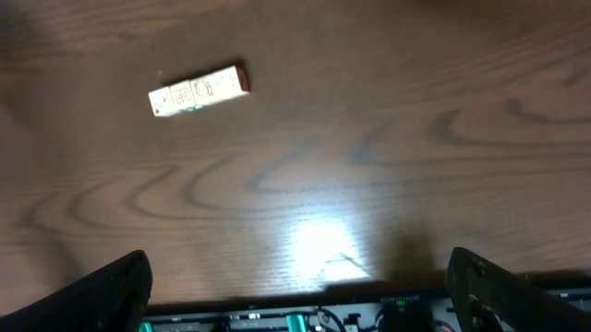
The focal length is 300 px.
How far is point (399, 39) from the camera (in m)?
0.33
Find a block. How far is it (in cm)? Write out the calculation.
Pixel: (200, 91)
Edge pixels: (151, 107), (245, 78)
Apparent size = √((245 - 151)² + (107 - 78)²) = 98 px
Real size ≈ 12.5 cm
Depth = focal length × real size / apparent size = 300 × 12.5 / 98 = 38.3 cm
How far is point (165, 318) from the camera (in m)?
0.44
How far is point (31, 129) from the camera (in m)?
0.46
